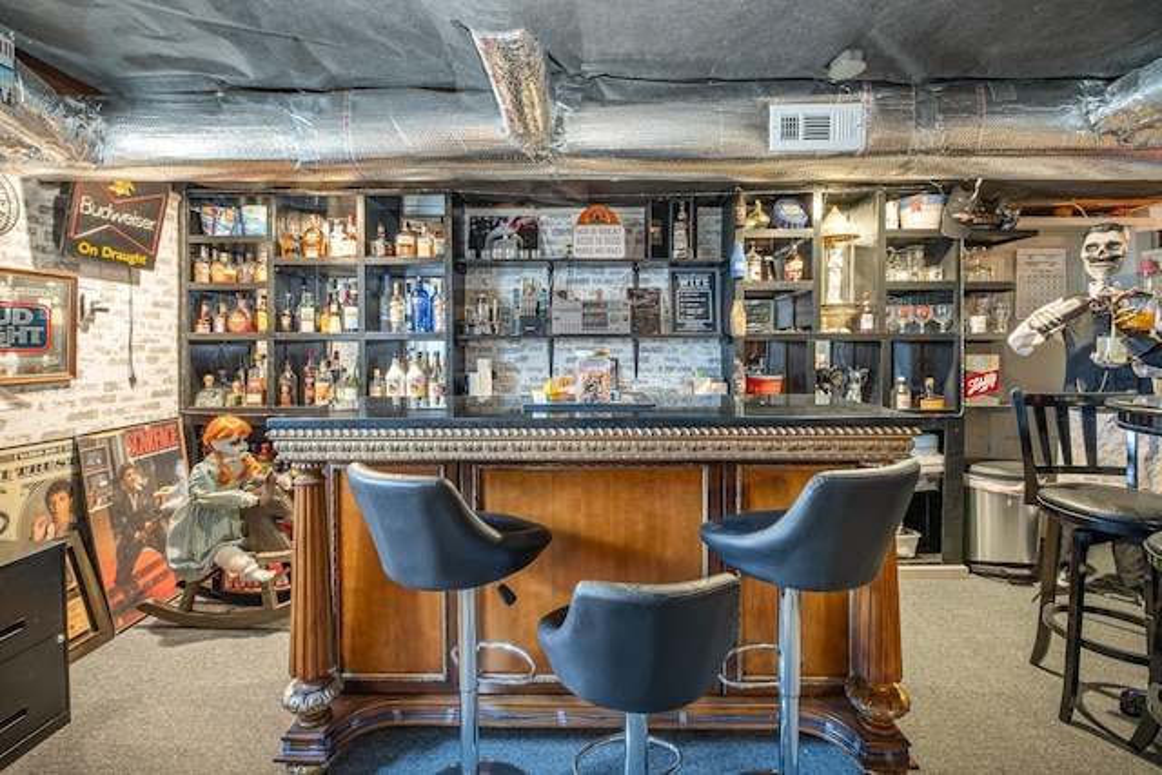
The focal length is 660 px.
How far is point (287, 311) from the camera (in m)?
4.25
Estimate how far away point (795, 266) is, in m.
4.25
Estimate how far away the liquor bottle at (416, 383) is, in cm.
431.2
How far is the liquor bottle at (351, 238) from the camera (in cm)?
423.0
